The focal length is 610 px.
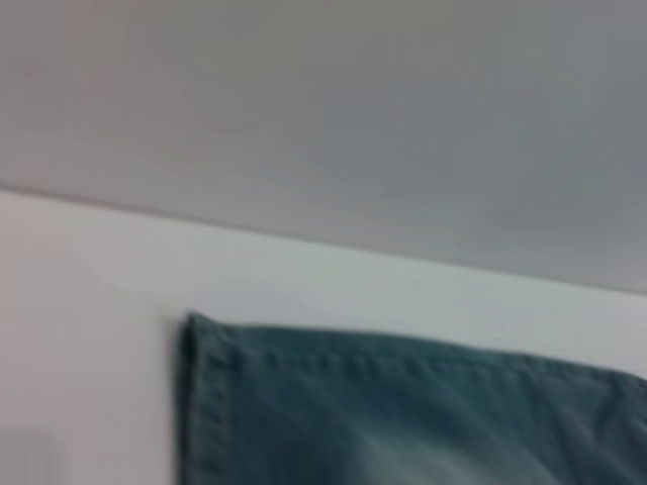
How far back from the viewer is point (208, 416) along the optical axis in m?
0.281

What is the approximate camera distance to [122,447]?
258mm

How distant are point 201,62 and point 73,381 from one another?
0.513ft

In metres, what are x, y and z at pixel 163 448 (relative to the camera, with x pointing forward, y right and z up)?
(0.265, -0.066, -0.087)

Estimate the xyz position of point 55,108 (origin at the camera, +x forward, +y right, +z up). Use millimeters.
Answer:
(296, -125, 65)

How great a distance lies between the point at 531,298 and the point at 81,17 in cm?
39.5

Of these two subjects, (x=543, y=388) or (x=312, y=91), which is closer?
(x=312, y=91)

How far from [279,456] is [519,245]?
28.6 centimetres

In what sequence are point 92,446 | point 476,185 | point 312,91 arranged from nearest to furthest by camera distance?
1. point 92,446
2. point 312,91
3. point 476,185

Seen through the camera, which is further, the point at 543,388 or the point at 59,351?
the point at 543,388

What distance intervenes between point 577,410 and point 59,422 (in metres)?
0.331

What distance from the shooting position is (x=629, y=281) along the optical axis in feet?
1.911

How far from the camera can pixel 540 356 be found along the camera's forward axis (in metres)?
0.443

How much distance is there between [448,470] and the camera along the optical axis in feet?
1.082

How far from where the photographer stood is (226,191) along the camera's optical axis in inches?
14.39

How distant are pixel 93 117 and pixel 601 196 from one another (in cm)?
35.4

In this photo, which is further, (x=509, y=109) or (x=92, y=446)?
(x=509, y=109)

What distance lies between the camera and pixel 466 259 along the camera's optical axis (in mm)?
487

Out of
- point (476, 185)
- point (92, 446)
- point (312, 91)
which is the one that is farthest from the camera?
point (476, 185)

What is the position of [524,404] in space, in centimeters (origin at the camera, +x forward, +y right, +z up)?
(39.9, 13.3, -10.3)

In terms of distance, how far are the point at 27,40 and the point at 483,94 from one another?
235mm

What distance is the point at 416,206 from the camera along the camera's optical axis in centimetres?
41.9

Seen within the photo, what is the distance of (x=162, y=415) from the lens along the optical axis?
0.900 feet
